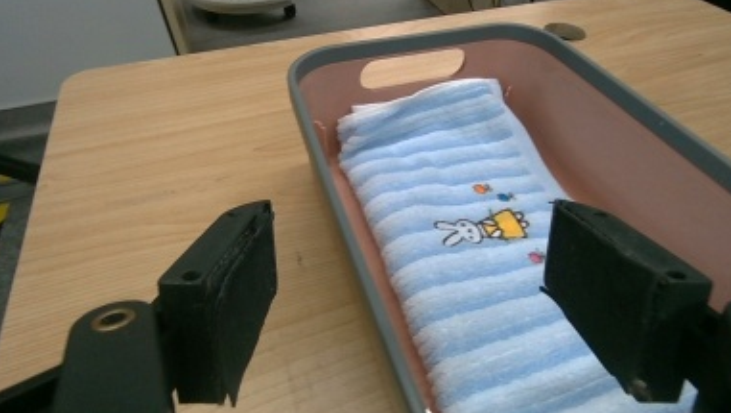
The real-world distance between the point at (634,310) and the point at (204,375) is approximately 0.08 m.
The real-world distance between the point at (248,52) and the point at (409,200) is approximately 0.29 m.
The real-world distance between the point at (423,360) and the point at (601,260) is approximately 0.15 m.
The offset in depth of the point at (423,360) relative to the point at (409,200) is -0.06 m.
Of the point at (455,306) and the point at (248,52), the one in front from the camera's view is the point at (455,306).
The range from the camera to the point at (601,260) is 0.08 m.
